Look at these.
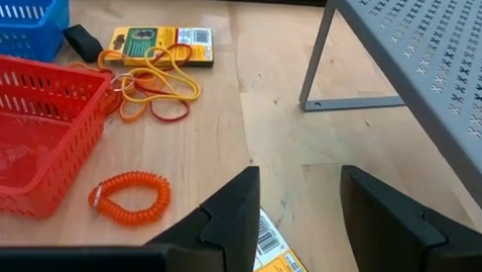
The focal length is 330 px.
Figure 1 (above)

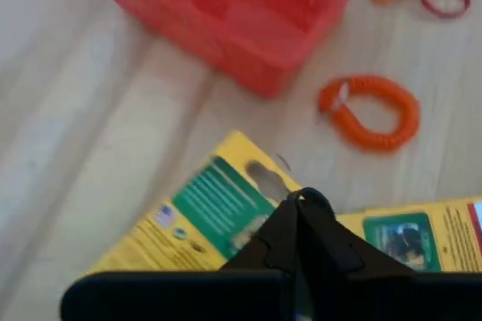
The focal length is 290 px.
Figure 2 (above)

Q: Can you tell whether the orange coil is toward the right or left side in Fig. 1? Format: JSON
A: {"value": "left"}
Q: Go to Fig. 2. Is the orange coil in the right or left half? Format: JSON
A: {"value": "right"}
